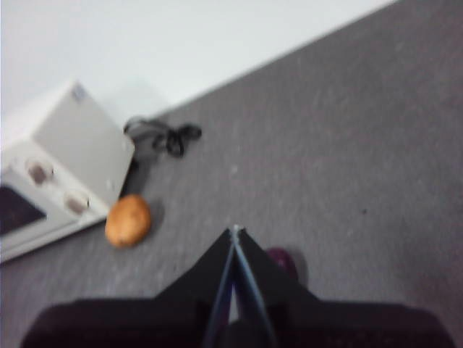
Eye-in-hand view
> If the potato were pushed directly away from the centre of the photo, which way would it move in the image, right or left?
Left.
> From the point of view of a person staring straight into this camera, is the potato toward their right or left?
Right.
